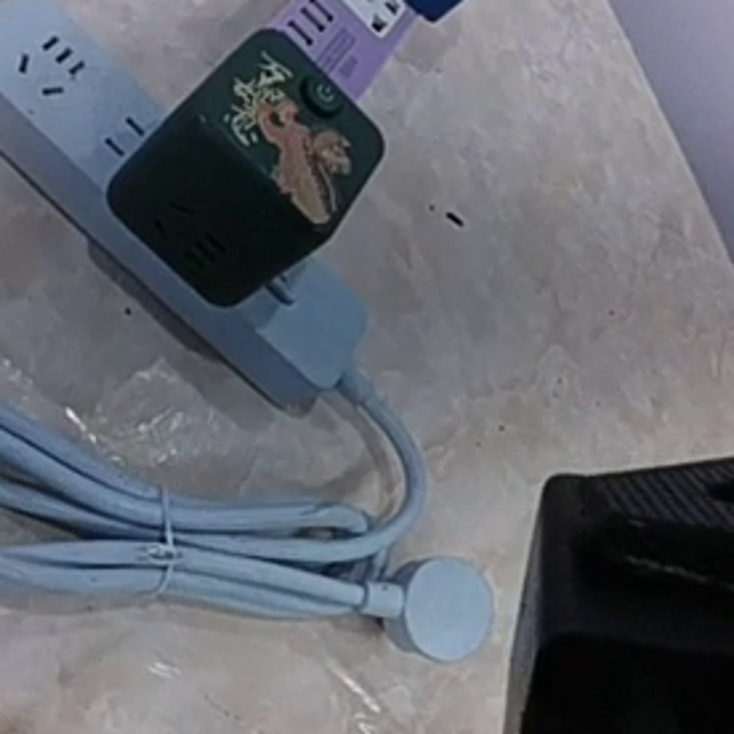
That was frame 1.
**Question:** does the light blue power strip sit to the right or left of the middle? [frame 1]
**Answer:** left

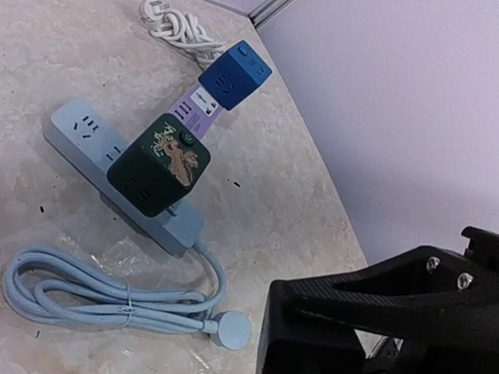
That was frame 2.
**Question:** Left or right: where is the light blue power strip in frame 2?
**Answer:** left

